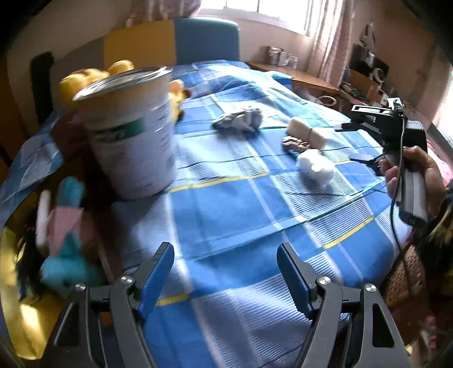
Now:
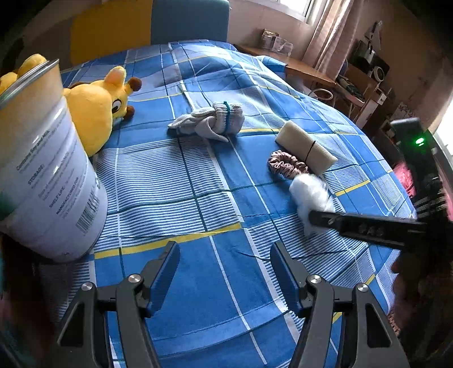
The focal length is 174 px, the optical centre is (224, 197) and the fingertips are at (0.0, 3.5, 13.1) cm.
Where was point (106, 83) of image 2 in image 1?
[170, 90]
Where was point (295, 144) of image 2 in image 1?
[299, 132]
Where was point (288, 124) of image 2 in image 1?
[294, 119]
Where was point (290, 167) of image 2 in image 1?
[296, 144]
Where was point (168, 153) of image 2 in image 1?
[214, 137]
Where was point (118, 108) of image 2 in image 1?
[177, 109]
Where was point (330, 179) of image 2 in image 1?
[328, 155]
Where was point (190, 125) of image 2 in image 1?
[228, 121]
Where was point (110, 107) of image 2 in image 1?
[174, 106]
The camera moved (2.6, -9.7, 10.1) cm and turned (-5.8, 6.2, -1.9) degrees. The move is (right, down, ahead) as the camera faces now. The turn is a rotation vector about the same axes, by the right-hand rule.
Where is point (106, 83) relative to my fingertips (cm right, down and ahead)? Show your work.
Same point in image 1: (170, 90)
Lens distortion: too large to triangulate
Estimated depth ≈ 15.7 cm
Right of the camera ≈ -16.2 cm
Down from the camera ≈ -15.5 cm
From the fingertips = (right, down, depth) - fingertips = (-16.2, -15.5, 15.7) - (0.0, 3.5, 13.1) = (-16.2, -19.0, 2.6) cm
Would closing now pinch that exact spot? no
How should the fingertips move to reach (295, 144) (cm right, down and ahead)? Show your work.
Same point in image 1: (299, 132)
Lens distortion: too large to triangulate
Estimated depth ≈ 26.0 cm
Right of the camera ≈ 11.5 cm
Down from the camera ≈ -8.7 cm
From the fingertips = (right, down, depth) - fingertips = (11.5, -8.7, 26.0) - (0.0, 3.5, 13.1) = (11.5, -12.2, 12.9) cm
Would closing now pinch that exact spot? no
